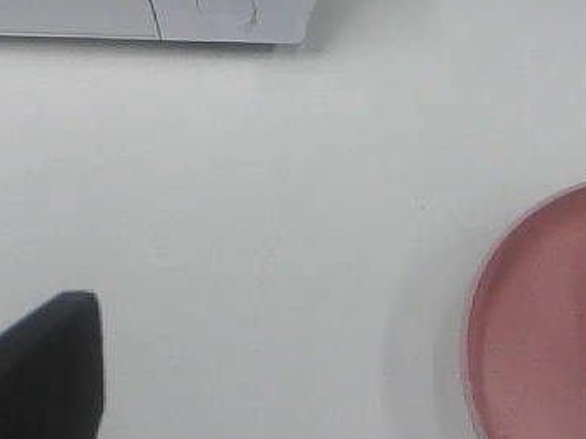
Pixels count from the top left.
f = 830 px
### The pink plate at (545, 345): left or right of the hand?
Right

### how far do I still have to push forward to be even with the pink plate at (545, 345)
Report lengths in cm.
21.3 cm

